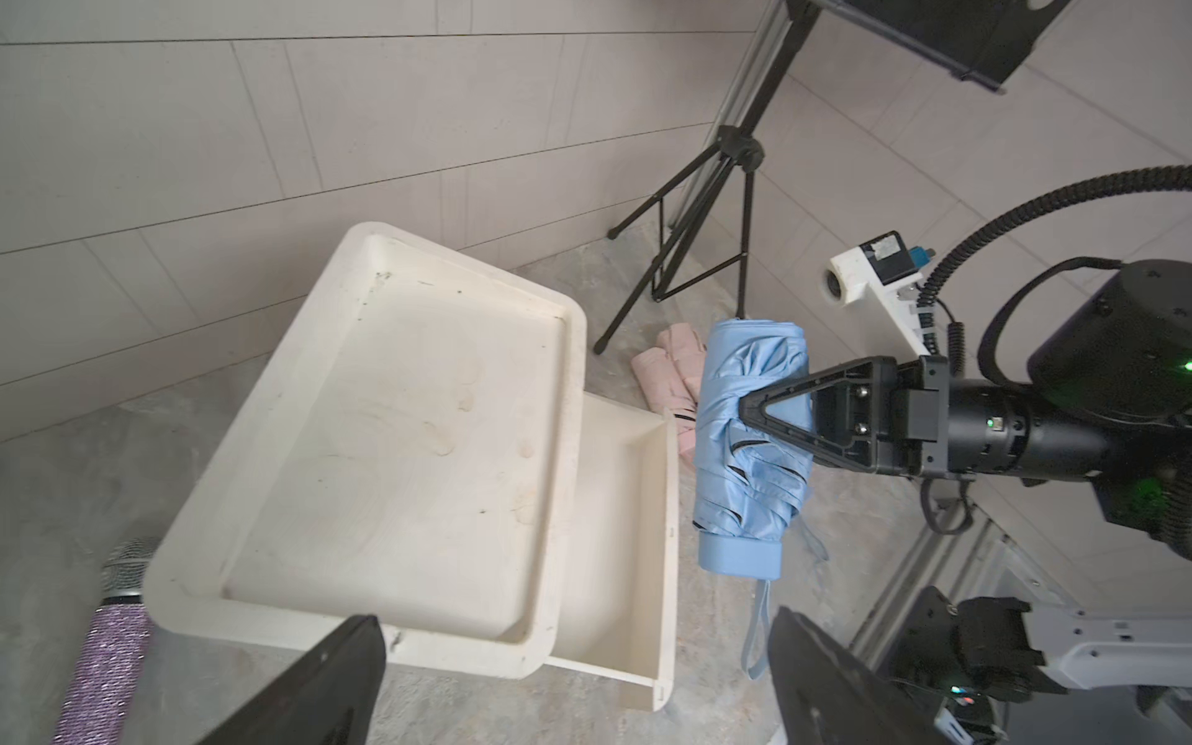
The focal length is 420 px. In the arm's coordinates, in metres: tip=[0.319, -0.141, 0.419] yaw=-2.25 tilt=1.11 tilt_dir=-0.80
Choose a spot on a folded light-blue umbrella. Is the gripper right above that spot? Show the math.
Folded light-blue umbrella: pixel (747, 451)
Going straight down, the gripper lands at: (504, 675)
Offset right in the picture ≈ 0.147 m
Offset up in the picture ≈ 0.120 m
Picture right, in the arm's axes = (cos(yaw), sin(yaw)) = (cos(-2.25), sin(-2.25)) = (-0.628, -0.778)
Picture up, in the arm's axes = (-sin(yaw), cos(yaw)) = (0.778, -0.628)
Move = offset right * picture right + offset up * picture up = 0.147 * (-0.628, -0.778) + 0.120 * (0.778, -0.628) = (0.001, -0.190) m
Goal = tip + move = (0.319, -0.141) + (0.001, -0.190) = (0.320, -0.331) m
Length of the move = sqrt(0.001^2 + (-0.190)^2) = 0.190 m
Lined up (within 0.02 m)? 0.190 >= 0.02, so no
